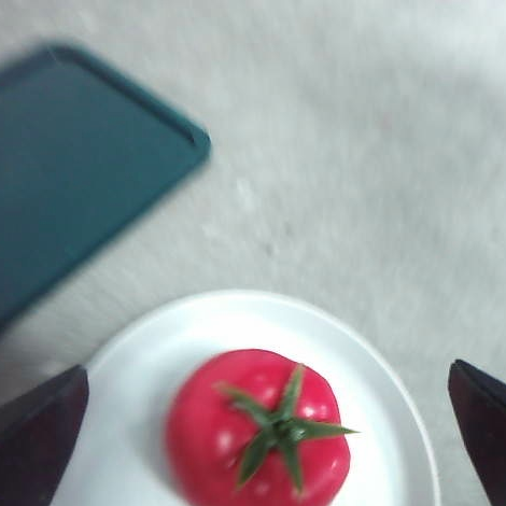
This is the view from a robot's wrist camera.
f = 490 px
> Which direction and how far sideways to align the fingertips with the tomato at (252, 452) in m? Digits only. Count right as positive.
-0.008
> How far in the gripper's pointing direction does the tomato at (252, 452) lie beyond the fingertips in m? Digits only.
0.048
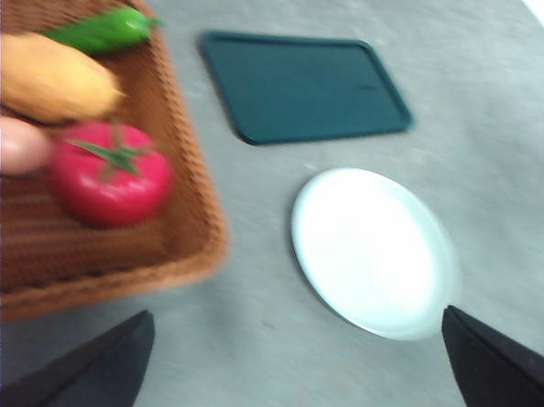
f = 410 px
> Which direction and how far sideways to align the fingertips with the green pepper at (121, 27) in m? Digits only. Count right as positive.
-0.157
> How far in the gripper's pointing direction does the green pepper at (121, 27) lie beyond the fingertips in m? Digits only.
0.295
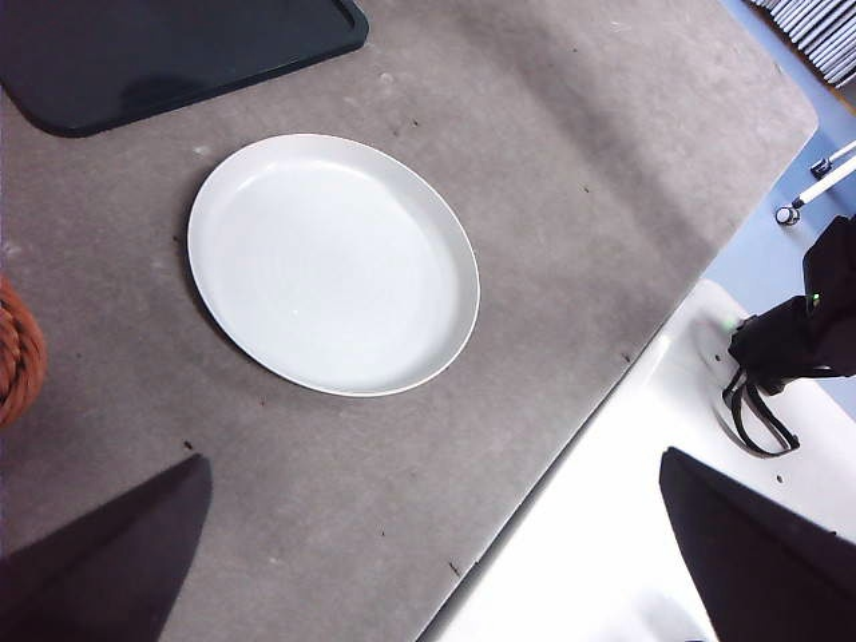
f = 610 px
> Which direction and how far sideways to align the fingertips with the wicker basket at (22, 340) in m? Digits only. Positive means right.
-0.166
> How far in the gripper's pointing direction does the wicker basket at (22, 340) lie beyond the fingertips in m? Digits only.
0.120
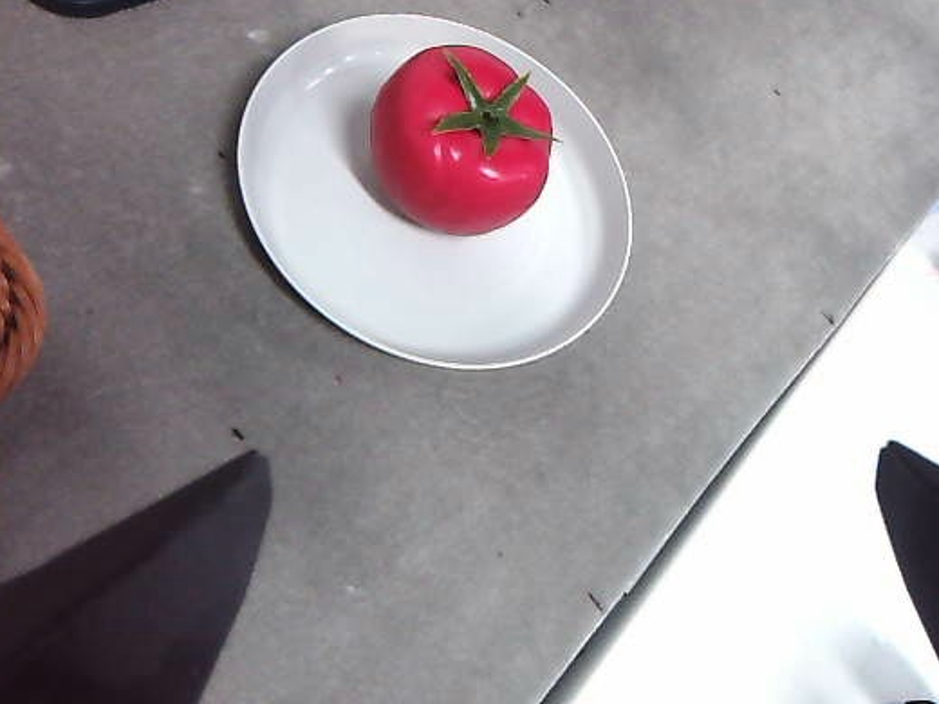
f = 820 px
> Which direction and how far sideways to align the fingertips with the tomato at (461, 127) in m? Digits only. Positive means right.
-0.049
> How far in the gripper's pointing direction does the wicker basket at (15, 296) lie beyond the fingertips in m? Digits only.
0.119
